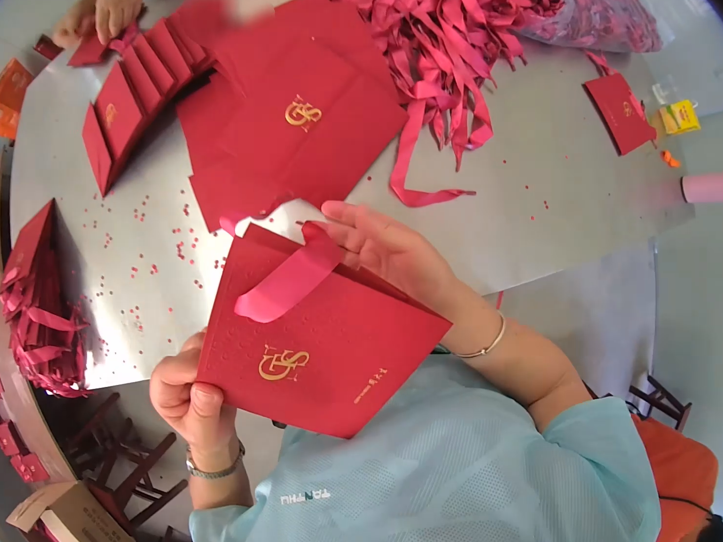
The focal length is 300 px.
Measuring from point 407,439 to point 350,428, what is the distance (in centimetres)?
4.9

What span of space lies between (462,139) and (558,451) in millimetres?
324

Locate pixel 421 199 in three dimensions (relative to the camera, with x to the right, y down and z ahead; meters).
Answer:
(0.064, -0.078, 0.312)

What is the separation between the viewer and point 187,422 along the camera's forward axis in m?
0.17

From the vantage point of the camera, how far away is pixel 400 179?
1.010 feet

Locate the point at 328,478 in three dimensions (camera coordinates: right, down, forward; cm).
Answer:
(-2.5, 16.1, 19.1)

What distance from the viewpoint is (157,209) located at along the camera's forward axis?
294 mm

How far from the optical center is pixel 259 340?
6.44 inches

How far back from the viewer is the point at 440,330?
0.609 feet

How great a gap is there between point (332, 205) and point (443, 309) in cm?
14.2

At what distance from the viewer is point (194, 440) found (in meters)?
0.17

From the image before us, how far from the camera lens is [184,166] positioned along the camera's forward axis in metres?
0.29

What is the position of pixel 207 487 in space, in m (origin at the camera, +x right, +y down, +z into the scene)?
(-0.167, 0.233, 0.229)

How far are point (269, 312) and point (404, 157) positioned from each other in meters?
0.23

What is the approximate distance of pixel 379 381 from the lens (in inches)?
7.98

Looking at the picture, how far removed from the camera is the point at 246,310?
0.14 metres
